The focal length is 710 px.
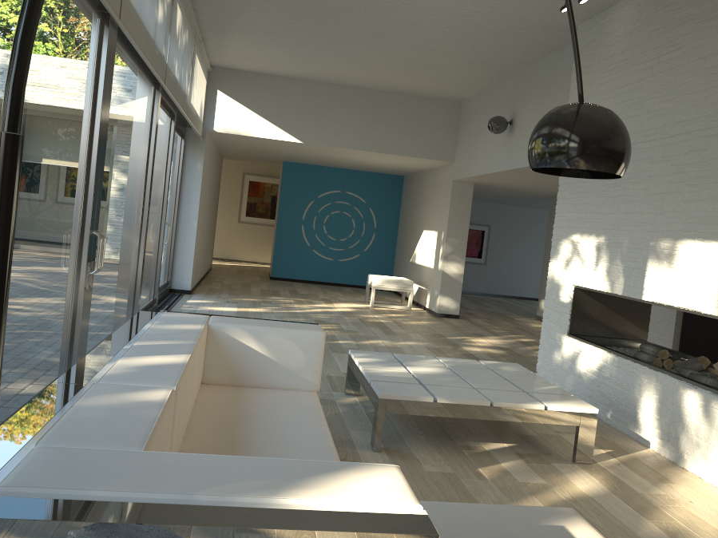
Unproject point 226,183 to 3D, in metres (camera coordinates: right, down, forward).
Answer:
(-3.11, -2.02, 16.62)

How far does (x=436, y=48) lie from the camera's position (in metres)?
7.17

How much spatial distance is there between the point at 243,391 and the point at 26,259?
1.04 m

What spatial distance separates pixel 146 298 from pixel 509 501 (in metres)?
4.79

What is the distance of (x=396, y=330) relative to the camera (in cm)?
822

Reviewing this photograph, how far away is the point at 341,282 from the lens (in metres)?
13.3

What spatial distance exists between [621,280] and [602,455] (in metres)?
1.32

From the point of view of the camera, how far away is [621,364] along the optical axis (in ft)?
15.5

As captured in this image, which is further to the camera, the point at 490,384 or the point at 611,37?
the point at 611,37

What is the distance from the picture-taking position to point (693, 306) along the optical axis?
13.2 ft

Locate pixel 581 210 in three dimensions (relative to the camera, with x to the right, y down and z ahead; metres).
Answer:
(1.75, -0.46, 5.53)

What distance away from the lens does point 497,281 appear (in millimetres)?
14872

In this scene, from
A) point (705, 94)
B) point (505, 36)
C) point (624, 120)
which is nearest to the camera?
point (705, 94)

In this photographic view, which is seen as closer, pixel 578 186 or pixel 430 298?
pixel 578 186

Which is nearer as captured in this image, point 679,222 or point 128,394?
point 128,394

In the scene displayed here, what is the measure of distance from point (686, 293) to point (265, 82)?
22.2 ft

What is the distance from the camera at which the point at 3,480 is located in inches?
49.7

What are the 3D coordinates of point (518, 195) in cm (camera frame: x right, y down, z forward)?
(265, -121, 1170)

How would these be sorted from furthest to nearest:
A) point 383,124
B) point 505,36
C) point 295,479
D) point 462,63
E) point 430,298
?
point 430,298, point 383,124, point 462,63, point 505,36, point 295,479

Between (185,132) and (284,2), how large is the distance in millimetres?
3542

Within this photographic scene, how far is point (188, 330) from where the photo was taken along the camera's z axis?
2.93 metres

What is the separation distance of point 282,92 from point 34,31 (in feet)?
29.8

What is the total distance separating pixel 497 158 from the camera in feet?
26.6
